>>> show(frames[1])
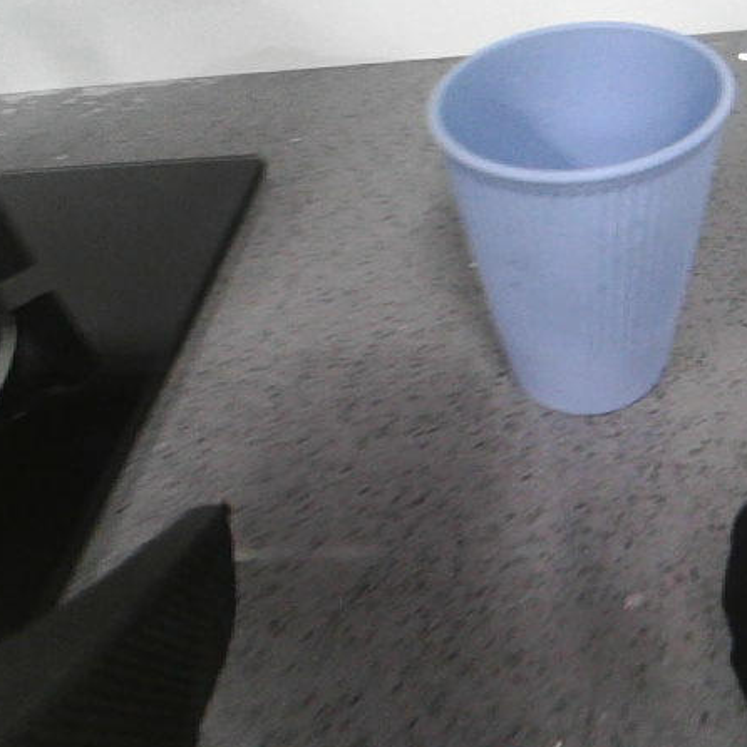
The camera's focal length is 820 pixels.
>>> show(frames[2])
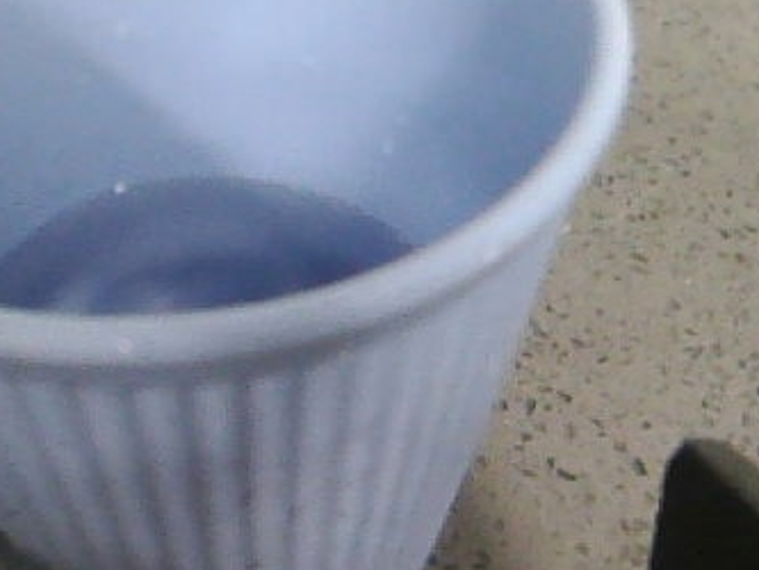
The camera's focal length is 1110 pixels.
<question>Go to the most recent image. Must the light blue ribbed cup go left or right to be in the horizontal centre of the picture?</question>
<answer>right</answer>
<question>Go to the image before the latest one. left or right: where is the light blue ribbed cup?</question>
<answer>right</answer>
